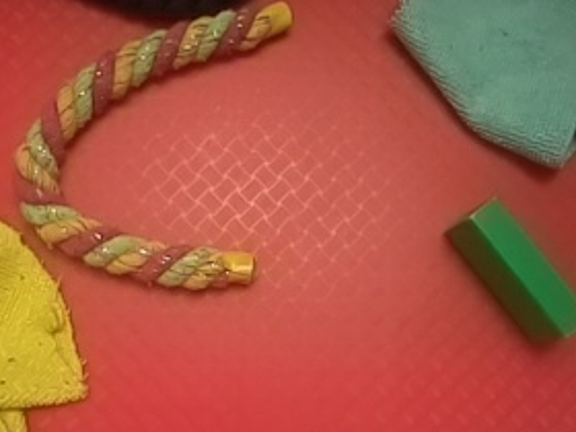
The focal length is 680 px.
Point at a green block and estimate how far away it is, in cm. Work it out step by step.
Pixel: (517, 270)
Edge pixels: (470, 215), (568, 337)
Apparent size = √((568 − 470)² + (337 − 215)²) = 156 px
Physical size ≈ 6.0 cm
Distance = focal length × physical size / apparent size = 680 × 6.0 / 156 = 26.2 cm
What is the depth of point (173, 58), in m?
0.289
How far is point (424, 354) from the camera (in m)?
0.284
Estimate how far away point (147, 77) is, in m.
0.290
